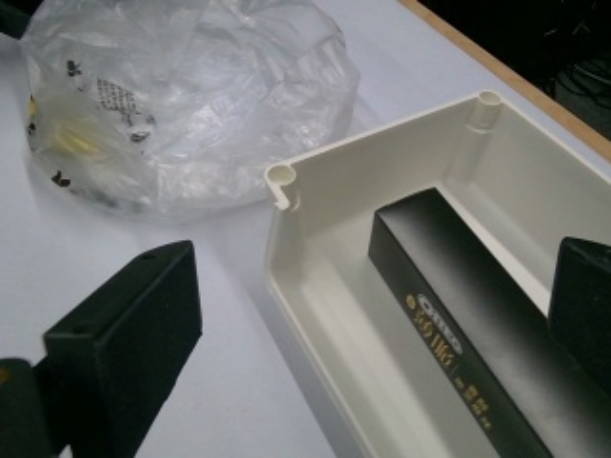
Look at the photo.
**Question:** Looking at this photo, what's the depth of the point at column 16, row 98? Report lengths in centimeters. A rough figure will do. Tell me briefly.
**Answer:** In this image, the depth of the point at column 16, row 98 is roughly 42 centimeters.

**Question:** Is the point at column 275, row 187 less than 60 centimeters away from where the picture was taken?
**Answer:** yes

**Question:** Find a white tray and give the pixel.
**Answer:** column 316, row 315

